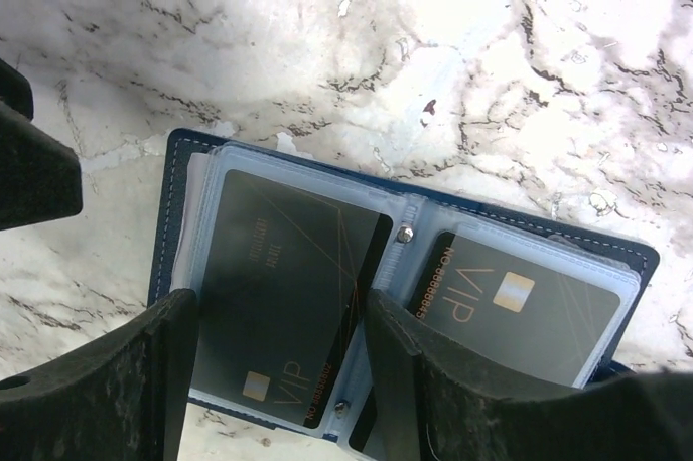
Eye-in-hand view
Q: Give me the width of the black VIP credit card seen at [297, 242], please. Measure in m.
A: 0.052 m
